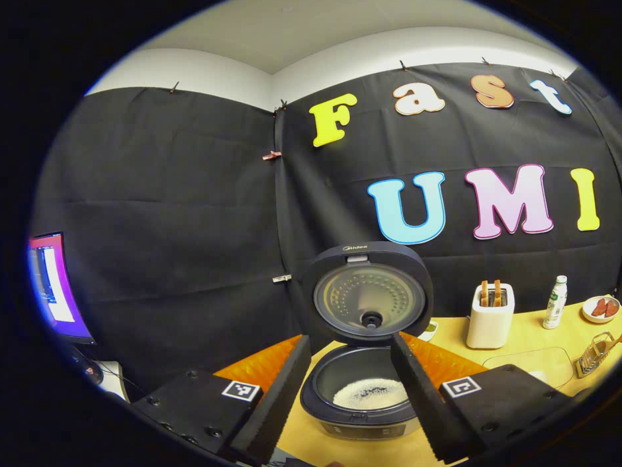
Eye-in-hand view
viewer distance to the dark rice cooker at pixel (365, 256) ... 12 inches
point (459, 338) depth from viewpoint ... 19 inches
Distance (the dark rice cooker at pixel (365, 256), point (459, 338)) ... 22 inches
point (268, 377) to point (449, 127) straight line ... 39 inches
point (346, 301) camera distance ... 15 inches
